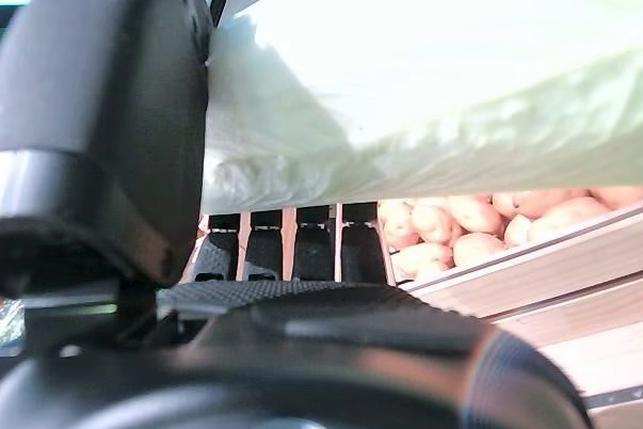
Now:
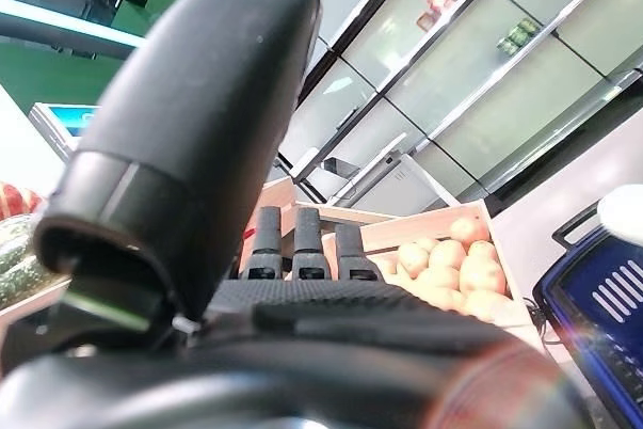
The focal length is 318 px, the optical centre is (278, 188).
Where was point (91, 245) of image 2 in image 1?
on the gripper
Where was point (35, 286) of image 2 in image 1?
hidden
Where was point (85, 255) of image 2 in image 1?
on the gripper
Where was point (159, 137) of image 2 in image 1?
moved
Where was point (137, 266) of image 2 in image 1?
on the gripper
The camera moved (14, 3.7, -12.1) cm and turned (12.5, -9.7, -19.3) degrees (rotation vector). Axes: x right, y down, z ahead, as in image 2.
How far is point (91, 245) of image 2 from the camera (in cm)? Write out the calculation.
Match in image 1: it moves with the camera, so can't triangulate
Depth ~ 5.5 cm
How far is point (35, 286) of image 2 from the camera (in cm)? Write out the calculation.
Match in image 1: hidden, so can't triangulate
Depth ~ 35.4 cm
